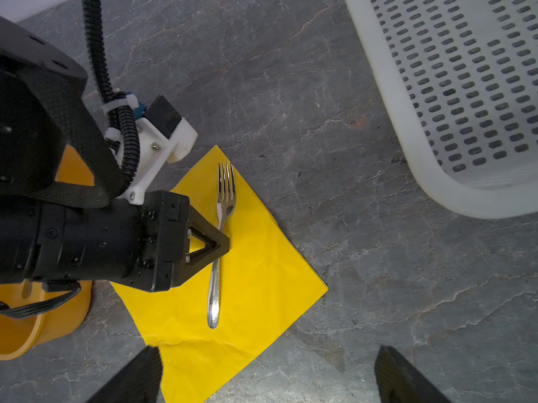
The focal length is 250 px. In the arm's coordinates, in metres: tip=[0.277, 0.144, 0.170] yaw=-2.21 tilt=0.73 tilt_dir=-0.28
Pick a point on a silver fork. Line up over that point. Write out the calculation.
Silver fork: at (227, 185)
Going straight down, the gripper lands at: (314, 306)
Gap right in the picture ≈ -0.091 m
Gap up in the picture ≈ 0.122 m
Picture right, in the arm's axes = (cos(yaw), sin(yaw)) = (cos(-2.21), sin(-2.21)) = (-0.597, -0.803)
Picture up, in the arm's axes = (-sin(yaw), cos(yaw)) = (0.803, -0.597)
Move = gap right · picture right + gap up · picture up = -0.091 · (-0.597, -0.803) + 0.122 · (0.803, -0.597) = (0.152, 0.000) m
Target = tip + move = (0.277, 0.144) + (0.152, 0.000) = (0.429, 0.144) m
Distance to move = √(0.152² + 0.000²) = 0.152 m
Lined up before the move (within 0.02 m)? 0.152 ≥ 0.02, so no
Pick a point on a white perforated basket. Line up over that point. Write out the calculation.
White perforated basket: at (500, 77)
Going straight down, the gripper lands at: (314, 306)
Gap right in the picture ≈ 0.173 m
Gap up in the picture ≈ 0.187 m
Picture right, in the arm's axes = (cos(yaw), sin(yaw)) = (cos(-2.21), sin(-2.21)) = (-0.597, -0.803)
Picture up, in the arm's axes = (-sin(yaw), cos(yaw)) = (0.803, -0.597)
Move = gap right · picture right + gap up · picture up = 0.173 · (-0.597, -0.803) + 0.187 · (0.803, -0.597) = (0.047, -0.251) m
Target = tip + move = (0.277, 0.144) + (0.047, -0.251) = (0.324, -0.107) m
Distance to move = √(0.047² + (-0.251)²) = 0.255 m
Lined up before the move (within 0.02 m)? 0.255 ≥ 0.02, so no
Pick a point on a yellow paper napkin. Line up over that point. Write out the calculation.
Yellow paper napkin: at (272, 286)
Going straight down, the gripper lands at: (314, 306)
Gap right in the picture ≈ -0.040 m
Gap up in the picture ≈ 0.018 m
Picture right, in the arm's axes = (cos(yaw), sin(yaw)) = (cos(-2.21), sin(-2.21)) = (-0.597, -0.803)
Picture up, in the arm's axes = (-sin(yaw), cos(yaw)) = (0.803, -0.597)
Move = gap right · picture right + gap up · picture up = -0.040 · (-0.597, -0.803) + 0.018 · (0.803, -0.597) = (0.038, 0.021) m
Target = tip + move = (0.277, 0.144) + (0.038, 0.021) = (0.315, 0.165) m
Distance to move = √(0.038² + 0.021²) = 0.043 m
Lined up before the move (within 0.02 m)? 0.043 ≥ 0.02, so no
